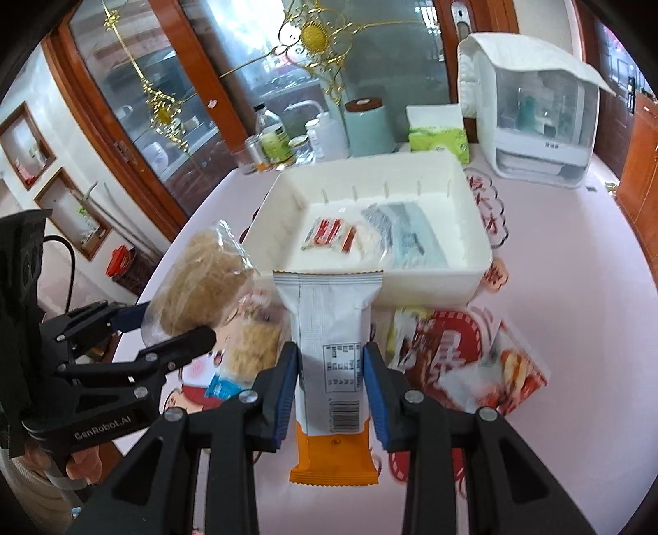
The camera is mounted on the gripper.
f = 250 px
Operator: What distance is there between the surface at (395, 456) and the surface at (243, 96)?
A: 49 centimeters B: 28 centimeters C: 148 centimeters D: 85 centimeters
Robot: D: 85 centimeters
Operator: How far is the surface at (194, 221) from me, looking through this camera?
A: 128 centimeters B: 15 centimeters C: 31 centimeters D: 63 centimeters
Robot: D: 63 centimeters
Operator: Depth estimate for the surface at (542, 247), please.
A: 14 centimeters B: 28 centimeters
Robot: B: 28 centimeters
